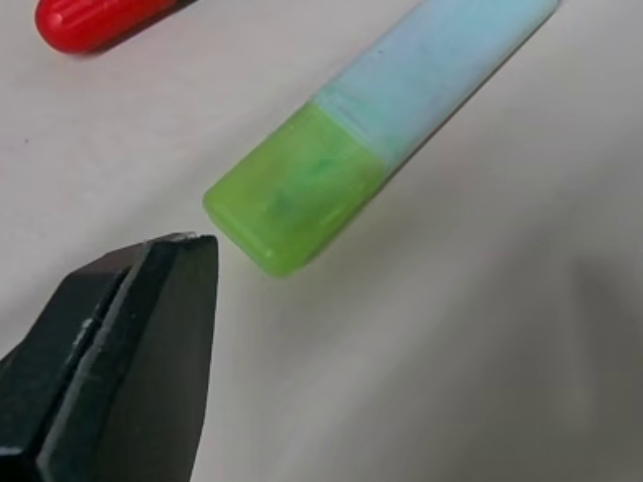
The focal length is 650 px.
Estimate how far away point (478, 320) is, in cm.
12.9
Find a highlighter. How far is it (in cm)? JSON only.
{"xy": [291, 195], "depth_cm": 13.0}
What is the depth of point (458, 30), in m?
0.149
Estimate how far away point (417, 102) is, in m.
0.140
